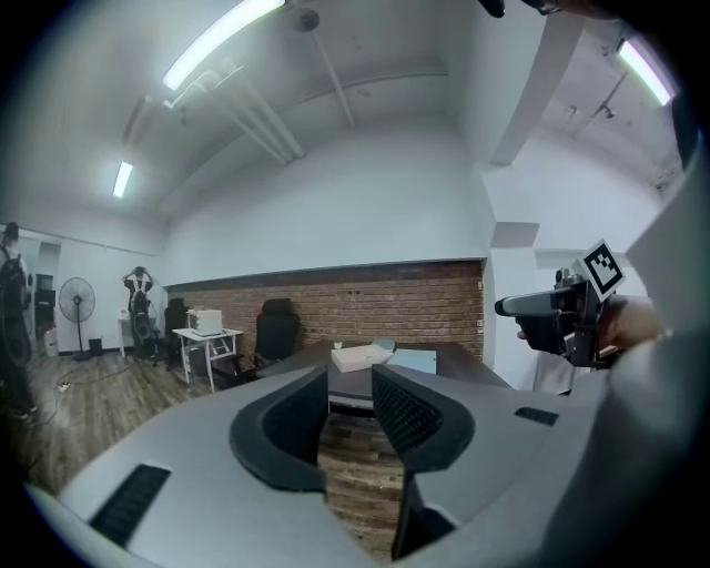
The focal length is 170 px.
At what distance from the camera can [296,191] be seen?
62.63 inches

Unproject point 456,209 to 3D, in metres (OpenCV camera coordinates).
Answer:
(0.861, -0.616, 1.172)

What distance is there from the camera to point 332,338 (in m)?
1.501

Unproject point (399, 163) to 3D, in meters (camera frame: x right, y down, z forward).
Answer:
(0.450, -1.118, 1.322)

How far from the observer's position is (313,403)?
0.289ft

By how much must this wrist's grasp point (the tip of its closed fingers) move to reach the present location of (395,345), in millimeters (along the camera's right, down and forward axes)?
(348, 442, 1170)

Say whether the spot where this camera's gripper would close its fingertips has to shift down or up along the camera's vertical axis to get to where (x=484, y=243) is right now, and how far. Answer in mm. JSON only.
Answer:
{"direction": "up", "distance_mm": 373}

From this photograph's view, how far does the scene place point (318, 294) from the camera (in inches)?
62.04

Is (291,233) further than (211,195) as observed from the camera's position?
No

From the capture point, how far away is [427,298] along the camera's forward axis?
1313 millimetres

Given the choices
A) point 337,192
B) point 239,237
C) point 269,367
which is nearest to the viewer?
point 269,367

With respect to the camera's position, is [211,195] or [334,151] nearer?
[334,151]

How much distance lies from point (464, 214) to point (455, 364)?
44.40 inches

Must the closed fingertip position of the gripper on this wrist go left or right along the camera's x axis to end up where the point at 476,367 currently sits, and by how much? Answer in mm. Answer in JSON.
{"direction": "right", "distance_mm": 652}

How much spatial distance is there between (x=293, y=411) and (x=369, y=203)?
1.516m

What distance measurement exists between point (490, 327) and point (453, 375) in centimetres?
70.3

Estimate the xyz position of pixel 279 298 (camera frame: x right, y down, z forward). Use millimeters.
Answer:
(-747, 153, 1654)

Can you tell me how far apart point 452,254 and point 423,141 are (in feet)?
3.905

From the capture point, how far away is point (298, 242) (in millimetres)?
1524

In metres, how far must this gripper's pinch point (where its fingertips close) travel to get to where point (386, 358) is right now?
0.898

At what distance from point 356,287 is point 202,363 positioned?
222.5 cm

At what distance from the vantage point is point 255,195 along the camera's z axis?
176.5cm

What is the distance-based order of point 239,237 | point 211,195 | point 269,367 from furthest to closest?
point 211,195
point 239,237
point 269,367

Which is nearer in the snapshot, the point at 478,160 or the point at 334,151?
the point at 478,160

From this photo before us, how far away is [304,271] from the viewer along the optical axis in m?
1.633

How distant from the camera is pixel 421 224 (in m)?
1.241

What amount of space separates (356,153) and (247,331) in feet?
7.591
